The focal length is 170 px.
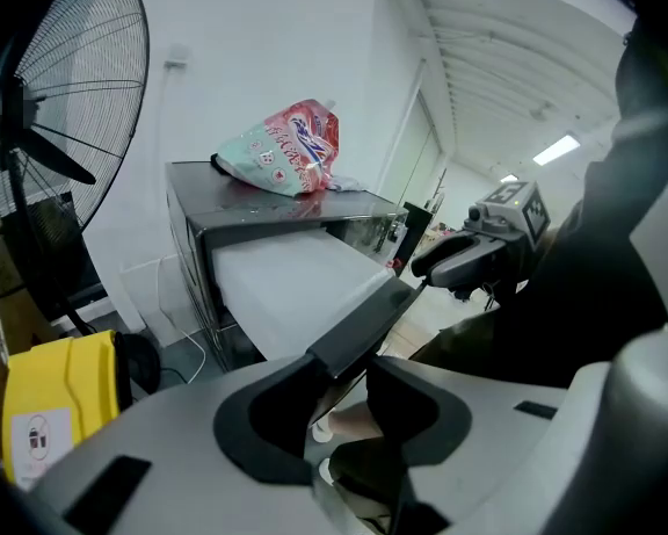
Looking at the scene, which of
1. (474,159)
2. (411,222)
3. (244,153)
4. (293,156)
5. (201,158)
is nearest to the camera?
(244,153)

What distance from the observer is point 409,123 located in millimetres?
1938

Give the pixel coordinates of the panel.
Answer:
(375, 312)

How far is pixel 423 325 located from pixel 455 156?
15.188 feet

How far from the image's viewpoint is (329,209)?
0.920 feet

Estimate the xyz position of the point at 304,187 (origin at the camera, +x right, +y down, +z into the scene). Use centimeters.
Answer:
(-5.2, -14.0, 28.9)

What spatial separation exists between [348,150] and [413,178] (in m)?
2.541

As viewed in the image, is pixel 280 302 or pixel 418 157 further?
pixel 418 157

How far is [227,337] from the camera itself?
20.9cm

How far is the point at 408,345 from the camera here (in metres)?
1.706

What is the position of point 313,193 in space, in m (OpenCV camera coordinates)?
(-0.043, -0.158, 0.354)

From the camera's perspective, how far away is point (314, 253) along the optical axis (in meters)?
0.186

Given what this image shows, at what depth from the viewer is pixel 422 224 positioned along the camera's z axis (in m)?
2.014

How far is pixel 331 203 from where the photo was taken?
31.2 centimetres

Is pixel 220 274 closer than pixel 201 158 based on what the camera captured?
Yes

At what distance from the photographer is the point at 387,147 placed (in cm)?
163.8

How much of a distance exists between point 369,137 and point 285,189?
4.983ft

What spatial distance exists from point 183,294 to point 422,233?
2.329 metres
